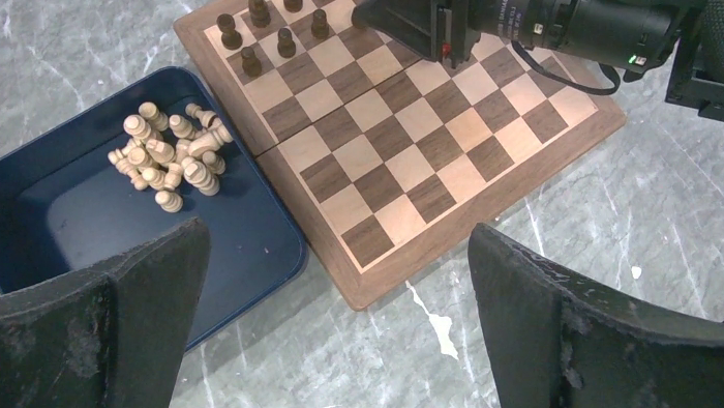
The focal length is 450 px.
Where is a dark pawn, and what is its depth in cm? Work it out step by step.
Position in the image: (233, 39)
Edge pixels: (225, 14), (234, 49)
Size in pixels = sqrt((234 - 225)**2 + (49 - 14)**2) = 36 px
True size ~ 3.1 cm
Depth = focal length * true size / size in pixels = 450 * 3.1 / 36 = 38.8 cm
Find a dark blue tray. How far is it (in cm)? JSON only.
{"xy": [56, 212], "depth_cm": 35.7}
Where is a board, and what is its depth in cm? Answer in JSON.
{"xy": [400, 145], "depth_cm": 36.6}
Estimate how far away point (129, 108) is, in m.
0.35
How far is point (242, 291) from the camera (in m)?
0.35
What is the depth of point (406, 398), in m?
0.34
